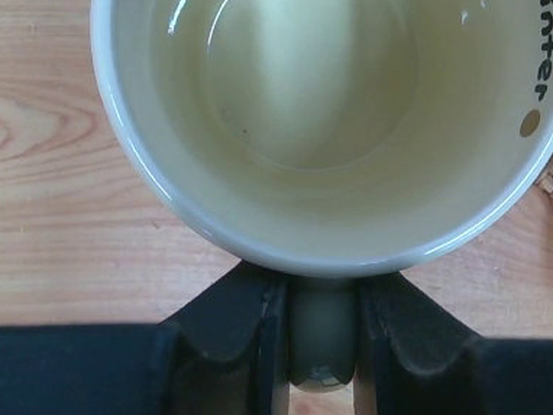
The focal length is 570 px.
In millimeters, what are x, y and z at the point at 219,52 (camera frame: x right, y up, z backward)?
(-14, 39, -141)

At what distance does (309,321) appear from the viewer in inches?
4.16

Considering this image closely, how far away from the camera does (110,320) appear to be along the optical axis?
0.205 meters

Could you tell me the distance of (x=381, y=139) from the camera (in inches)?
5.74

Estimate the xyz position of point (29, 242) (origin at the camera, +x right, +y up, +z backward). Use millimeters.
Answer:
(-85, -12, -204)

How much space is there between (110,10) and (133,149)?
23 millimetres

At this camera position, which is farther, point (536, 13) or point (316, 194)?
point (316, 194)

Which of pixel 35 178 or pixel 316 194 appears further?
pixel 35 178

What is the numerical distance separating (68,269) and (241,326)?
139 mm

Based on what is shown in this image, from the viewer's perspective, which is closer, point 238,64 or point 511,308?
point 238,64

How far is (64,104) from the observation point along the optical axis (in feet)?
0.655

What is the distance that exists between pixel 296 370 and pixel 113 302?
11.6 centimetres

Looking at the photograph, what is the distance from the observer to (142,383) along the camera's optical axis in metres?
0.035

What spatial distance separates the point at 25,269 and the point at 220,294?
0.132m

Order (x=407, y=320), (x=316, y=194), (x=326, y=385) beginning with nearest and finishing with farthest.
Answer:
(x=407, y=320) → (x=326, y=385) → (x=316, y=194)

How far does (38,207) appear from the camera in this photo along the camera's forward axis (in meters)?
0.203

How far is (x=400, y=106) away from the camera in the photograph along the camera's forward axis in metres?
0.145

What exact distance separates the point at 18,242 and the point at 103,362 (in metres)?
0.187

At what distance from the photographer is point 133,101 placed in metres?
0.096

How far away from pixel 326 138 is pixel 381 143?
0.048 feet

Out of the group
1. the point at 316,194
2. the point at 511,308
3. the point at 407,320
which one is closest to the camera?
the point at 407,320

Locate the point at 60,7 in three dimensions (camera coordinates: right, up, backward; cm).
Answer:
(-7.4, 6.9, -19.7)

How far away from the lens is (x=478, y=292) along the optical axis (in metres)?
0.200
